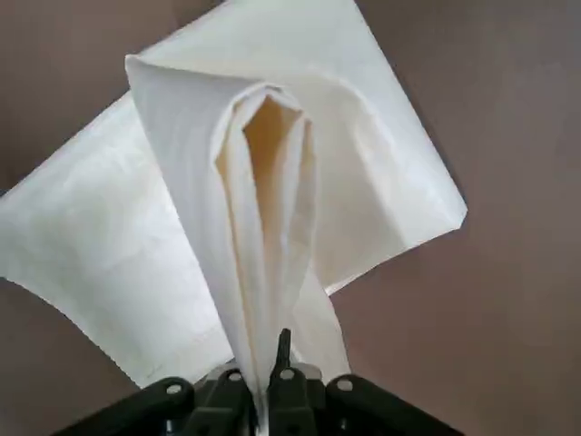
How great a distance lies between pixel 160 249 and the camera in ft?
1.009

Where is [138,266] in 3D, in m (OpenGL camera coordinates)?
(-0.137, -0.042, -0.312)

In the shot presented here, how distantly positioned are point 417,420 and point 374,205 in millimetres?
234

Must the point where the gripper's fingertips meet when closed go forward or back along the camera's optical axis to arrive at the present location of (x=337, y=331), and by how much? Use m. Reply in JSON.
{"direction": "forward", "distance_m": 0.152}

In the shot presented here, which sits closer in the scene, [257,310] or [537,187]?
[257,310]

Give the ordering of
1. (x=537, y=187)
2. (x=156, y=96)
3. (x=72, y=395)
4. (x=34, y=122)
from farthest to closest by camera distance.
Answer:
(x=72, y=395) → (x=537, y=187) → (x=34, y=122) → (x=156, y=96)

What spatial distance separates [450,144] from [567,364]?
292 mm

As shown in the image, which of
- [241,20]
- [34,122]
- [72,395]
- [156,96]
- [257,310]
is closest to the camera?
[257,310]

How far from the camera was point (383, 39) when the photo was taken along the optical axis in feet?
0.878

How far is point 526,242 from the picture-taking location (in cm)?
33.1

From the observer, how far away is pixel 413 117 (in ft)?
0.934

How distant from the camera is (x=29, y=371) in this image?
1.149ft

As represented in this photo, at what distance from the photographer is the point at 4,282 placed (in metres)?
0.317

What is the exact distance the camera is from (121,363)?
34.7cm

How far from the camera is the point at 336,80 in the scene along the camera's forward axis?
10.53 inches

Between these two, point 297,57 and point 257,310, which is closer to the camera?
point 257,310

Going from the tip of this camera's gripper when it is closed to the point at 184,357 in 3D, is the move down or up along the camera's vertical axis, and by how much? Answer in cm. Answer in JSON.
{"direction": "down", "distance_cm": 8.1}

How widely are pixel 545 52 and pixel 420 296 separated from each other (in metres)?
0.231

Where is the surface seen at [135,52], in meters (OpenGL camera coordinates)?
(-0.117, 0.125, -0.261)

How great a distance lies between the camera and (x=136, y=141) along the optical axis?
27.6cm

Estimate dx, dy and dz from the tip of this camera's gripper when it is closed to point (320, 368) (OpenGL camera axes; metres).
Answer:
(0.027, -0.042, -0.072)

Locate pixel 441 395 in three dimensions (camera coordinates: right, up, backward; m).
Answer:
(0.166, -0.195, -0.386)

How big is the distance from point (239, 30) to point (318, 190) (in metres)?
0.136

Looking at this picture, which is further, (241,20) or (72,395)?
(72,395)

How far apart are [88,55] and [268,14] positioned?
13.7 centimetres

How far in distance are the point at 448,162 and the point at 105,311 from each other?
13.32 inches

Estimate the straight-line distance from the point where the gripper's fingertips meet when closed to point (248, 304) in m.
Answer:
0.044
